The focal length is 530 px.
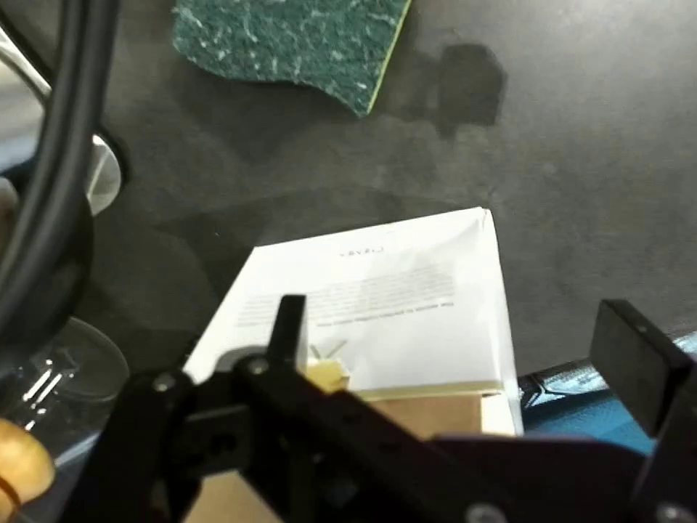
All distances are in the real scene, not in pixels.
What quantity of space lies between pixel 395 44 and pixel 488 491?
0.845 feet

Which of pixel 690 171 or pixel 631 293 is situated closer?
pixel 690 171

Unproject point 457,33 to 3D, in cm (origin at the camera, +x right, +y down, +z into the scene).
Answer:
(5.6, -11.8, 27.5)

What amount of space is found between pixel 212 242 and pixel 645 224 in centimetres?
28.1

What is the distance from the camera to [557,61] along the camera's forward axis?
0.274 meters

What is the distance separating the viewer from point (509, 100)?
29.0cm

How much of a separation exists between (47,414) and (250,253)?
242 millimetres

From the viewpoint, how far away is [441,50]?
28.2 centimetres

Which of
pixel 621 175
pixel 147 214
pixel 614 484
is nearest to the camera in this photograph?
pixel 614 484

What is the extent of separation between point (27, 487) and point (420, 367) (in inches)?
11.77

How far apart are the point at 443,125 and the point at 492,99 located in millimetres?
30

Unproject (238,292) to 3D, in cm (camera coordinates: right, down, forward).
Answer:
(-6.8, 1.9, 32.8)

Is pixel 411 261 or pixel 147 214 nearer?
pixel 411 261

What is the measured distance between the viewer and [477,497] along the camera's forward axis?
0.071 meters

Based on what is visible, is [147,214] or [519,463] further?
[147,214]

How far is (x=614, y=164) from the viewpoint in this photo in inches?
11.75

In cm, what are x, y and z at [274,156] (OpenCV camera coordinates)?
(-4.7, -6.6, 33.4)

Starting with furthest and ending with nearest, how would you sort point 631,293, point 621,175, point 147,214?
point 147,214 → point 631,293 → point 621,175

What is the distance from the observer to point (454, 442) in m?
0.096

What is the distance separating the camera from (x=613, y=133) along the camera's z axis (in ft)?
0.949

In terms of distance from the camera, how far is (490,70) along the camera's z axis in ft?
0.927

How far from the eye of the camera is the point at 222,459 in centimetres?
11.4

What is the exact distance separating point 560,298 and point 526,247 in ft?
0.150
